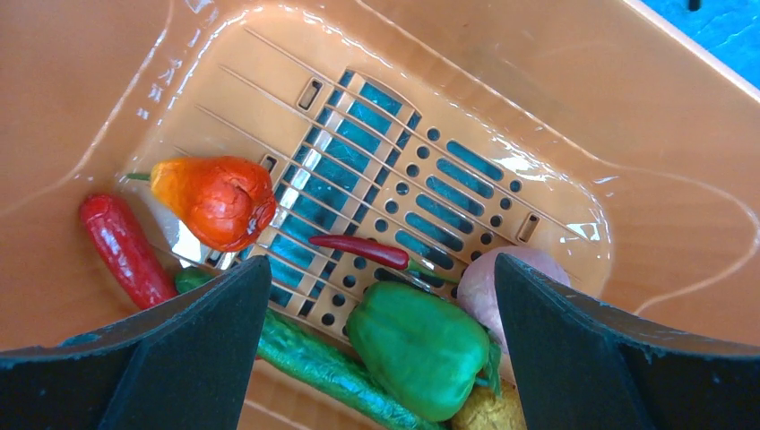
<question>Would the green bell pepper at [426, 348] make it through a 10 centimetres-wide passage? True or false?</question>
<answer>true</answer>
